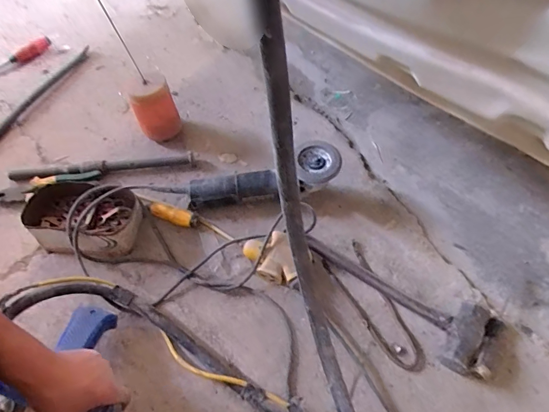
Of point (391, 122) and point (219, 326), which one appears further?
point (391, 122)

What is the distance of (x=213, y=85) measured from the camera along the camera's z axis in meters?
0.98

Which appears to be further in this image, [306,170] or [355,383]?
[306,170]

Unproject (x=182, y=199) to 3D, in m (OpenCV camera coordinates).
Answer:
(-0.185, -0.013, 0.769)

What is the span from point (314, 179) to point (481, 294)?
0.35 m

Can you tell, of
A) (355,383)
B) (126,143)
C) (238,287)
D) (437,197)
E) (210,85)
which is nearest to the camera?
(355,383)

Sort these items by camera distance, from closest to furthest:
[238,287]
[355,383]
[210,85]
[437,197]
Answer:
[355,383] → [238,287] → [437,197] → [210,85]

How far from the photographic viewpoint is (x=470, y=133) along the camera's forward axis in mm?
860

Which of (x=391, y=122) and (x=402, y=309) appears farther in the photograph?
(x=391, y=122)

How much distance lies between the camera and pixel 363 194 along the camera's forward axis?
2.524 feet

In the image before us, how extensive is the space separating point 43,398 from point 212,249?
32.6 cm

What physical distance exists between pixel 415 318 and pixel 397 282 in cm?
6.9

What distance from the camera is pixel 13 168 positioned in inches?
30.80

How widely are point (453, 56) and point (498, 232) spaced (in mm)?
545

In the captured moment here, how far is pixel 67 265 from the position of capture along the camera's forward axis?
0.68 metres

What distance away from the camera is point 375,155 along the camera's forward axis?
0.84 metres

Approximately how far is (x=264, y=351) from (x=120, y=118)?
0.62 metres

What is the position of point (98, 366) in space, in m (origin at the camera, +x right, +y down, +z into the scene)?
(-0.220, 0.200, 0.478)

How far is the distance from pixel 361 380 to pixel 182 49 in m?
0.94

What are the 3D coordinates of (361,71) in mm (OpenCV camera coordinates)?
(221, -344, 978)

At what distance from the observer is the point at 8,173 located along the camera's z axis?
30.43 inches

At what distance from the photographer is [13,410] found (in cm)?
50.9

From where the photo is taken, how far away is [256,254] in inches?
26.28
